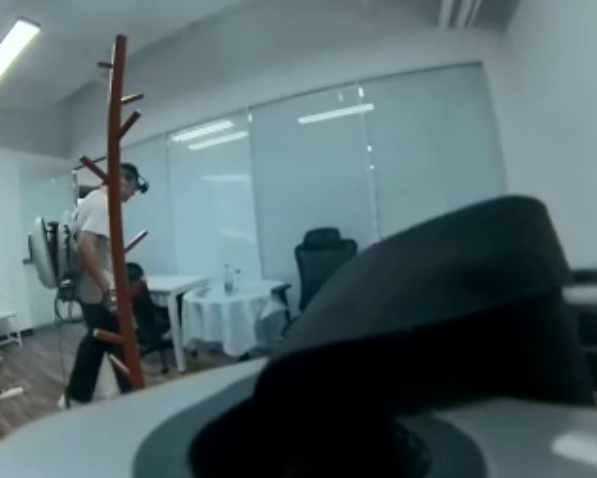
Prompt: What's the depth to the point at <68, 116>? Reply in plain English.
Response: The point at <68, 116> is at a depth of 12.1 feet.

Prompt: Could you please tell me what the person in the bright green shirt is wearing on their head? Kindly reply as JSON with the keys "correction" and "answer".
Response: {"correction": "The person's shirt is white or light grey, not bright green.", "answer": "Dark headgear"}

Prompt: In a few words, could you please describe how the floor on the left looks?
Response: Brown, with a wood-like look

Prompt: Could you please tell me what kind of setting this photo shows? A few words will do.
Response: An indoor office-like room

